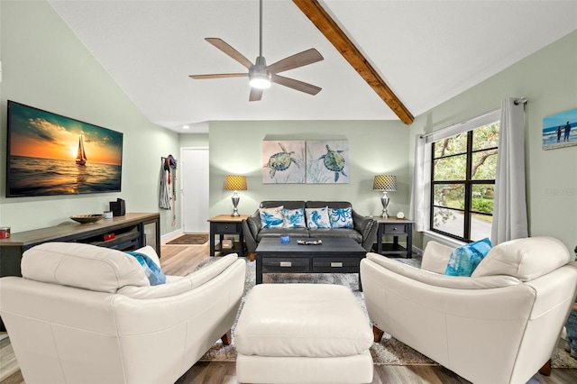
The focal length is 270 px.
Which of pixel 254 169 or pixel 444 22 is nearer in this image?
pixel 444 22

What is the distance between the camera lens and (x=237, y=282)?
5.85 ft

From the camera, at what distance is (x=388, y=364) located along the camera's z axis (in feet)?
5.81

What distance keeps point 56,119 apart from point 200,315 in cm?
294

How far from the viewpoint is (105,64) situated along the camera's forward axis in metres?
3.70

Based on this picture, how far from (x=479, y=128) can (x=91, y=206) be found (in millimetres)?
5205

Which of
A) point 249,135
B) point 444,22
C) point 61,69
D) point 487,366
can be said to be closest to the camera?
point 487,366

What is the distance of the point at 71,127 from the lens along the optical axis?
3.12 m

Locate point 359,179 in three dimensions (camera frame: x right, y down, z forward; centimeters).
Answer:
(132, -23, 496)

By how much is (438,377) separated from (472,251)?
0.82 metres

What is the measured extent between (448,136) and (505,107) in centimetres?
114

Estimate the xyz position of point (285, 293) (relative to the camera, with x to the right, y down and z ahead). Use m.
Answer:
(-0.02, 0.68, 1.79)

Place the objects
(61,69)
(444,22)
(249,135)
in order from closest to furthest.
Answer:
(444,22) < (61,69) < (249,135)

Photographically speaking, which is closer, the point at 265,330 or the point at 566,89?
the point at 265,330

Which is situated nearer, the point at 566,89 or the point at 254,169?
the point at 566,89

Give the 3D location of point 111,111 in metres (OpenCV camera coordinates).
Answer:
(-2.62, -1.19, 3.93)

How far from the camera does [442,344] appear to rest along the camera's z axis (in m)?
1.47

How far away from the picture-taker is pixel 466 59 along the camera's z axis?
2.87 m

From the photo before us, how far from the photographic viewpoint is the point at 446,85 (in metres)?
3.41

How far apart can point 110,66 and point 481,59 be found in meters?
4.63

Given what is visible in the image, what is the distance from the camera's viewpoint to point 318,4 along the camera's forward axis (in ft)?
9.29

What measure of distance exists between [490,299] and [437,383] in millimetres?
722

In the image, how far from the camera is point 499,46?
2.53 meters
